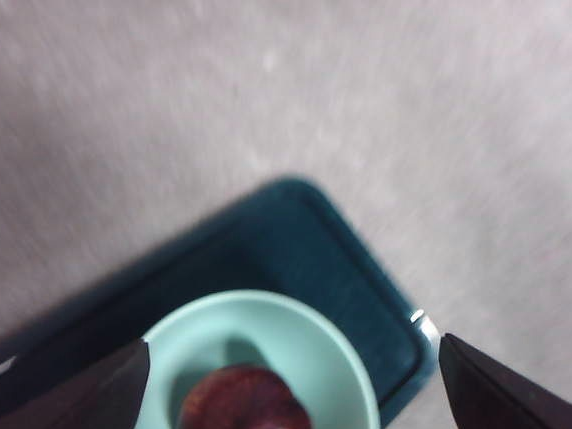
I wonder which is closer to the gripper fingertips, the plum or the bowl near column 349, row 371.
the plum
